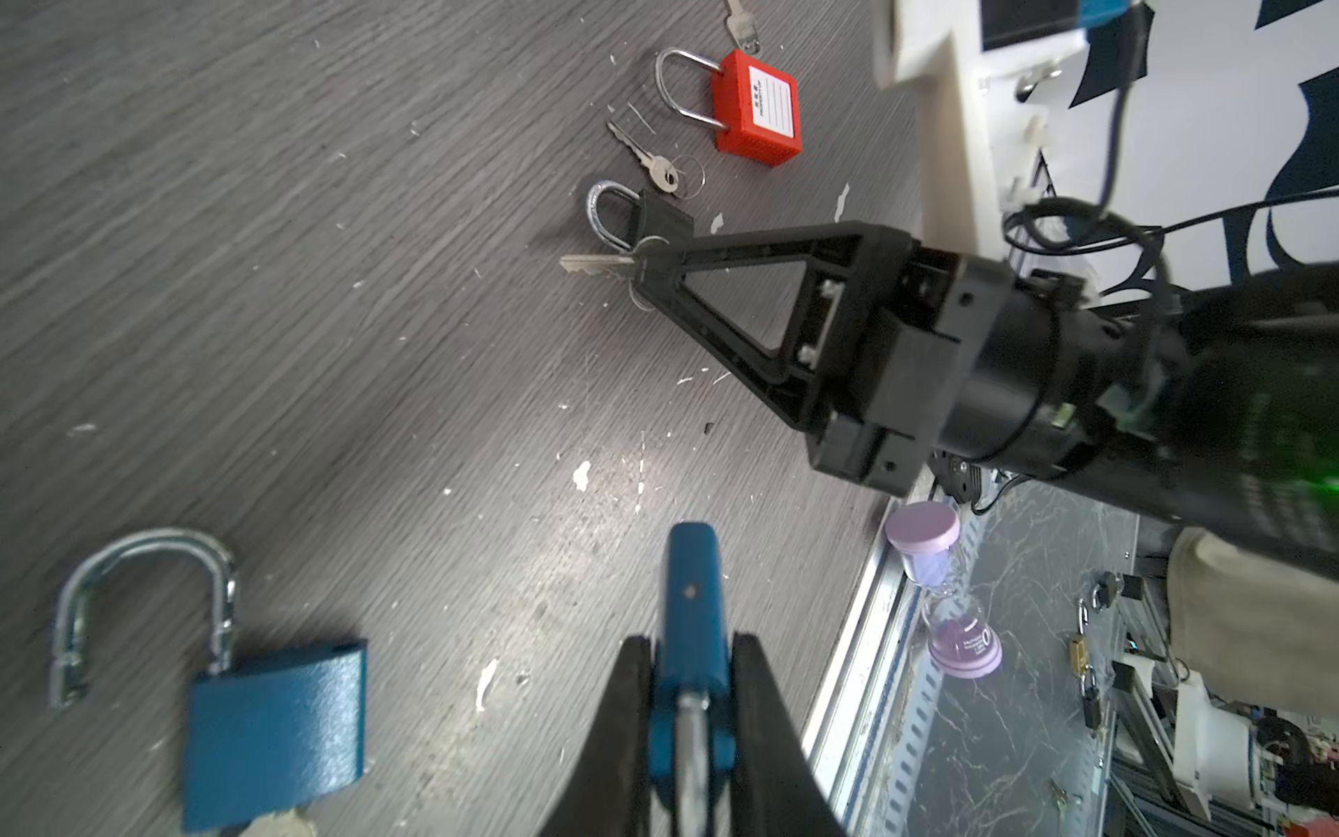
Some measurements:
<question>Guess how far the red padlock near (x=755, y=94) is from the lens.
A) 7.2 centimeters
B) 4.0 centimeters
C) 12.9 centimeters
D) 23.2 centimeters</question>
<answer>D</answer>
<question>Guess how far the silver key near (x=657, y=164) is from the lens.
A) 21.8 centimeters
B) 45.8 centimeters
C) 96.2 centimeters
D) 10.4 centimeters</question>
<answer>A</answer>
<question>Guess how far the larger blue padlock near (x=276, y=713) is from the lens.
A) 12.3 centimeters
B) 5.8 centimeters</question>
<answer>A</answer>
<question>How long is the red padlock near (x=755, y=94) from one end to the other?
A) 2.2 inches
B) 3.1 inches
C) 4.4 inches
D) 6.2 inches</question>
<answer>B</answer>
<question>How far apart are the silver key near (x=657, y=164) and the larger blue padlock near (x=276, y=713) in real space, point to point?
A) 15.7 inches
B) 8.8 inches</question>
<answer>B</answer>
